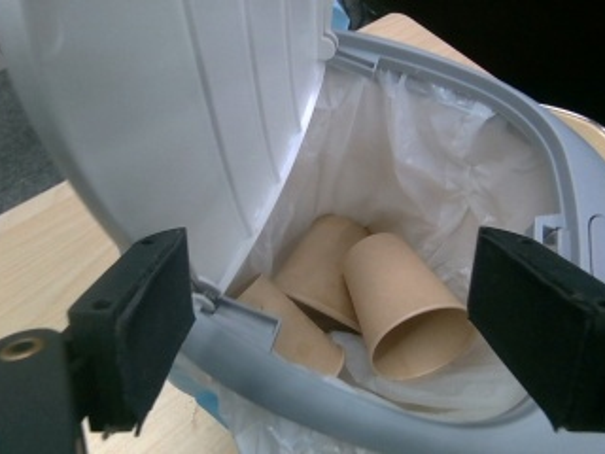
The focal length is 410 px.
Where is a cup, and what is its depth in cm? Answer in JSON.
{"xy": [418, 331], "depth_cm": 28.8}
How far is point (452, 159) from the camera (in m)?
0.250
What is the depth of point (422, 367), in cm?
27.9
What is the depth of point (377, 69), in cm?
23.3
